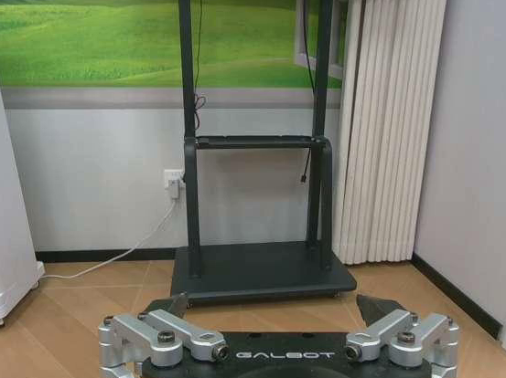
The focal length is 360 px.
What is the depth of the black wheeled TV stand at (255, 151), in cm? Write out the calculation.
Actual span ≈ 55.3 cm
Edge pixels: (184, 151), (331, 151)
Span in pixels = 331 - 184 = 147 px
Depth = focal length × actual span / span in pixels = 360 × 55.3 / 147 = 135.4 cm
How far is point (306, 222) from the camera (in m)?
1.633
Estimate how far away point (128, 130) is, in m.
1.497
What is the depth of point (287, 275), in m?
1.410
